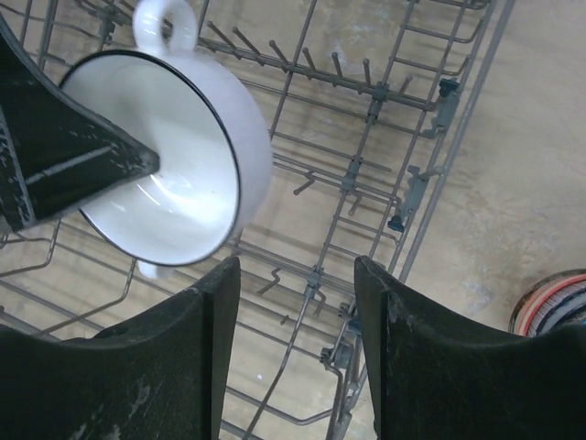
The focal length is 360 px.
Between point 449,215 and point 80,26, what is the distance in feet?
1.550

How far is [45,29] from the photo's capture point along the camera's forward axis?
0.420 metres

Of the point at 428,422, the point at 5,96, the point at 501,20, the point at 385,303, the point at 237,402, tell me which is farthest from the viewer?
the point at 237,402

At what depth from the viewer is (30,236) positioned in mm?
466

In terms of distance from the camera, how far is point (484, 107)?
348mm

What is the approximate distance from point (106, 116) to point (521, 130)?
0.353m

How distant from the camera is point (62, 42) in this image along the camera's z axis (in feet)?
1.419

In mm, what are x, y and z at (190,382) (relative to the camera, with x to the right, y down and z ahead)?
(-24, 35, 80)

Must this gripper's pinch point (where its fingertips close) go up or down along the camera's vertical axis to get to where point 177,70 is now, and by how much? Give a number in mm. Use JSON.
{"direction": "up", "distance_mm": 81}

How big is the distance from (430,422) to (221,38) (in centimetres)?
42.6

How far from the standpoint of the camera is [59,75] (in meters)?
0.432

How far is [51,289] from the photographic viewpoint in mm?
466

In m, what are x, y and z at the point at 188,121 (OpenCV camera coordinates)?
(-0.060, -0.056, 0.194)

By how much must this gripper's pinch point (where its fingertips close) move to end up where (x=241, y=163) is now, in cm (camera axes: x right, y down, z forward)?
(-2.5, -4.4, 1.4)

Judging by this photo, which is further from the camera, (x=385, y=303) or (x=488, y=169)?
(x=488, y=169)

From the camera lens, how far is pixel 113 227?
0.200 m

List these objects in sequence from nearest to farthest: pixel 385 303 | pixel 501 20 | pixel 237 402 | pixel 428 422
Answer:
1. pixel 428 422
2. pixel 385 303
3. pixel 501 20
4. pixel 237 402

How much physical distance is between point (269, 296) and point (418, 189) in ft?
0.677

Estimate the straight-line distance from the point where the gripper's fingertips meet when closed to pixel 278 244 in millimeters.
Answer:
251

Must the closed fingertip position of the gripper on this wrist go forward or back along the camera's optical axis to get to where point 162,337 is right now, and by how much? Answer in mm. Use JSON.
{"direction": "back", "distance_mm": 79}

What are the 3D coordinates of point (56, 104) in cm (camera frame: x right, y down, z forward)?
(-10.7, -5.3, 15.6)

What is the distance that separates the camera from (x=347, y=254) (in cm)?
38.5

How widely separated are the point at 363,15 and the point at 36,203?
0.344 meters

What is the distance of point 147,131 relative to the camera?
0.668ft

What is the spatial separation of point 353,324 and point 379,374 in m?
0.264

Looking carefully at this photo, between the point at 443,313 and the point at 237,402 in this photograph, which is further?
the point at 237,402

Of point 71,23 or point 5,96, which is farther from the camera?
point 71,23
